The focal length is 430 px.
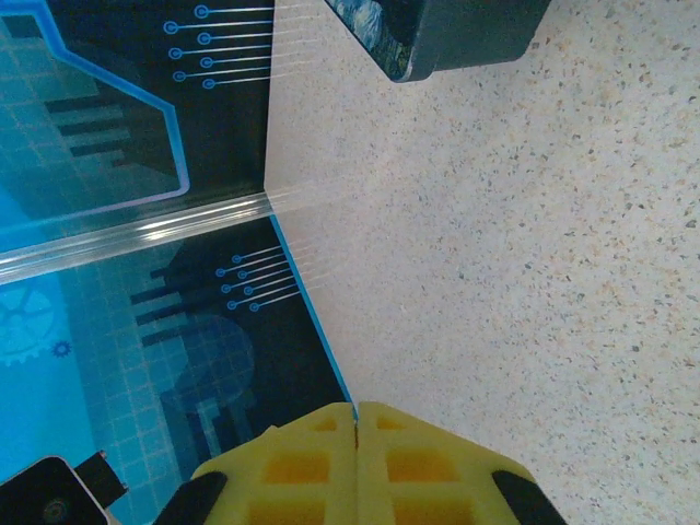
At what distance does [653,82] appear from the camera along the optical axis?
6.81 inches

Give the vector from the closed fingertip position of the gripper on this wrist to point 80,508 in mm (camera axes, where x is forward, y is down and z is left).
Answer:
(80, 64, 112)

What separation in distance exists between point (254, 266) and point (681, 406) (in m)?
0.78

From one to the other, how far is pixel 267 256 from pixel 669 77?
2.632 feet

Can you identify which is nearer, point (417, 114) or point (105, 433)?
point (417, 114)

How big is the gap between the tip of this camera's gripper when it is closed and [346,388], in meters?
0.70

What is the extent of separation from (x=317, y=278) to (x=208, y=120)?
0.31 meters

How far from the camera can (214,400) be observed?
0.76 meters

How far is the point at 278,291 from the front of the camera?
2.881ft

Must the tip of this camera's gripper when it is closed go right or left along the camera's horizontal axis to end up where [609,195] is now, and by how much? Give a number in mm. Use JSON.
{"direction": "right", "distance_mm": 122}

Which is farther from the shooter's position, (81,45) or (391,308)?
(81,45)

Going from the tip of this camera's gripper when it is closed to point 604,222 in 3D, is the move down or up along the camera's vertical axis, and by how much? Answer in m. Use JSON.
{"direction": "up", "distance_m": 0.057}

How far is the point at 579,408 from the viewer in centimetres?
26.1

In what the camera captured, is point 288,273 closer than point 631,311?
No

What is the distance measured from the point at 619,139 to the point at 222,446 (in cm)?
73.9

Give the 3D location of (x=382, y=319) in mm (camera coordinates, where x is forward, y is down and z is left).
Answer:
(505, 62, -36)

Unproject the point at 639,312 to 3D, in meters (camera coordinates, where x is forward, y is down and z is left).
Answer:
(0.207, 0.022, -0.140)

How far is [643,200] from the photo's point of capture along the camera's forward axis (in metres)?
0.19

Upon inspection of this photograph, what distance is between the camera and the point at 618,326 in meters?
0.22

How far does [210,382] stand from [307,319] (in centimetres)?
21.6

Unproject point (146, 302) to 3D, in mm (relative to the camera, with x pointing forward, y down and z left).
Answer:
(814, 68, 393)

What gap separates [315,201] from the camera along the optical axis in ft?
1.99

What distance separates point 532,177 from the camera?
0.24m

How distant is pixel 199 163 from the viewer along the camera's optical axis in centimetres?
77.4

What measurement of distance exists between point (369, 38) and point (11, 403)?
0.82m

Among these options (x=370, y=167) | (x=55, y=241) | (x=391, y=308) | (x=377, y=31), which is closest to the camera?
(x=377, y=31)

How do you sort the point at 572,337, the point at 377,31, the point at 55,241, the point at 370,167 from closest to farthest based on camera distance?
the point at 377,31
the point at 572,337
the point at 370,167
the point at 55,241
